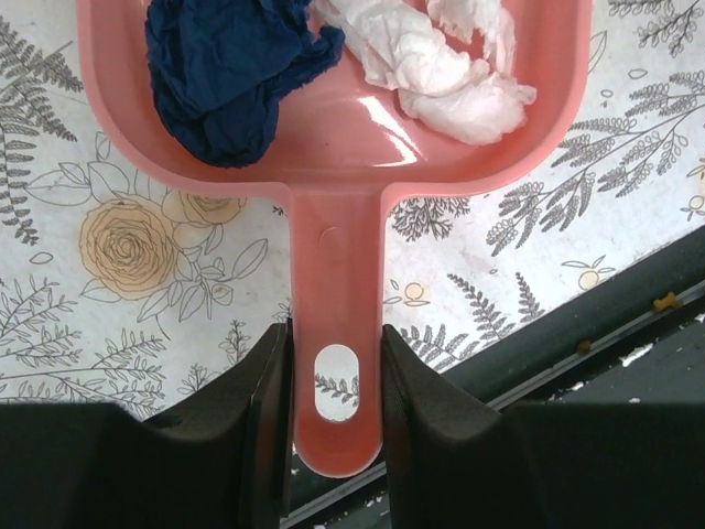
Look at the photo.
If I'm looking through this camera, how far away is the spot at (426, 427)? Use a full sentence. The picture puts the spot at (426, 427) at a depth of 65 mm.
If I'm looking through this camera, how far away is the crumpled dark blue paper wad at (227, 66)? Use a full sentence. The picture puts the crumpled dark blue paper wad at (227, 66) at a depth of 140 mm.
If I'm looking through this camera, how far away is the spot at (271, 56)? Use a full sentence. The picture puts the spot at (271, 56) at a depth of 141 mm.
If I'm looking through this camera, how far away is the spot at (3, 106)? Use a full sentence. The picture puts the spot at (3, 106) at a depth of 174 mm.
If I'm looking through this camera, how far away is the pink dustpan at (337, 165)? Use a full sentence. The picture puts the pink dustpan at (337, 165) at a depth of 165 mm.
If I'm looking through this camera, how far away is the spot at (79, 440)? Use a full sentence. The picture puts the spot at (79, 440) at a depth of 33 mm.
